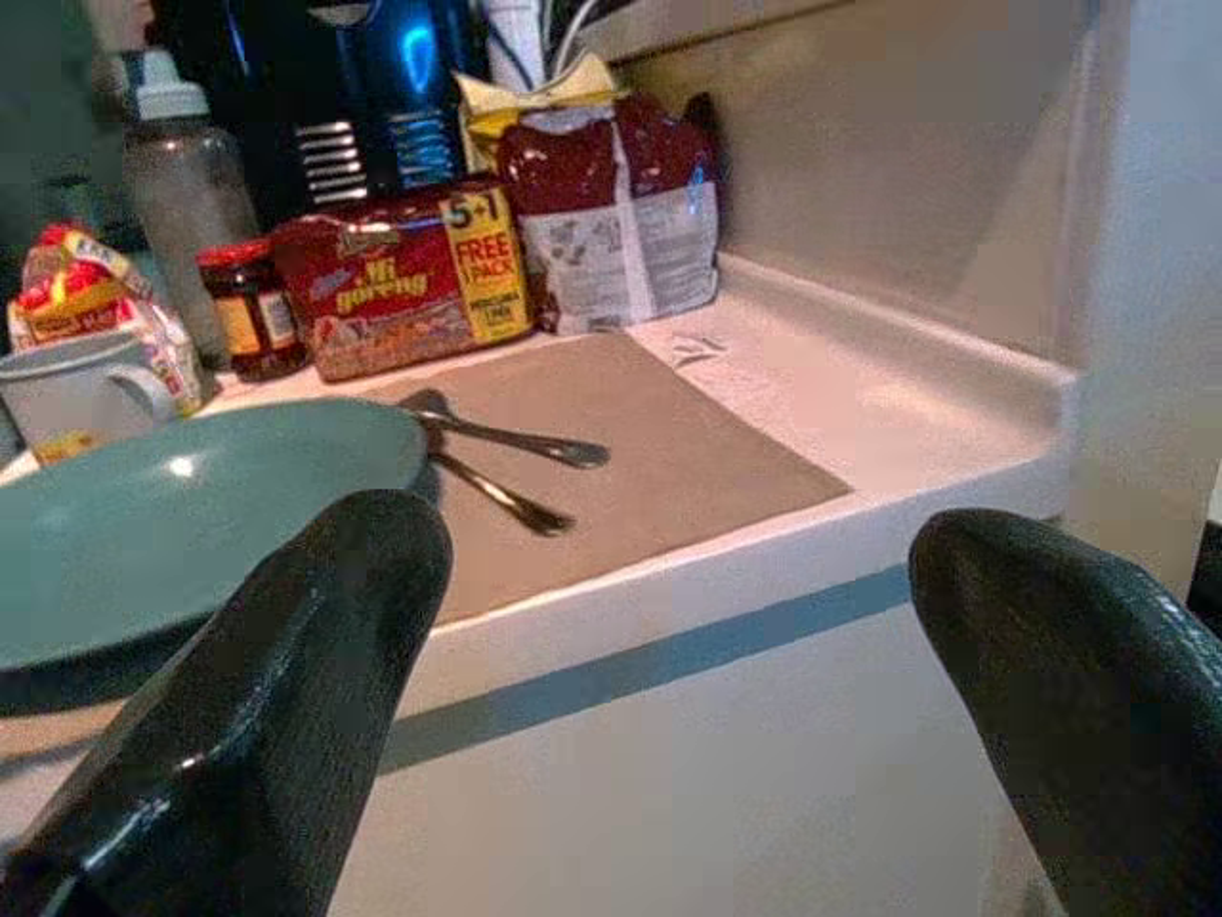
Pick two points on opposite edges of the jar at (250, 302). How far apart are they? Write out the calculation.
Actual size ≈ 10.7 cm
Edges: (230, 245), (276, 376)
Size in pixels = sqrt((276 - 230)^2 + (376 - 245)^2) = 139 px
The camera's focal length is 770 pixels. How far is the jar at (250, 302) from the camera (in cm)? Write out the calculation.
Depth = focal length * actual size / size in pixels = 770 * 10.7 / 139 = 59.3 cm
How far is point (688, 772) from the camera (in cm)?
36.7
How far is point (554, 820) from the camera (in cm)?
35.2
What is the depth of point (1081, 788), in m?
0.069
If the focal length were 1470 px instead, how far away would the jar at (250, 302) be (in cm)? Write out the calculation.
Depth = focal length * actual size / size in pixels = 1470 * 10.7 / 139 = 113.2 cm
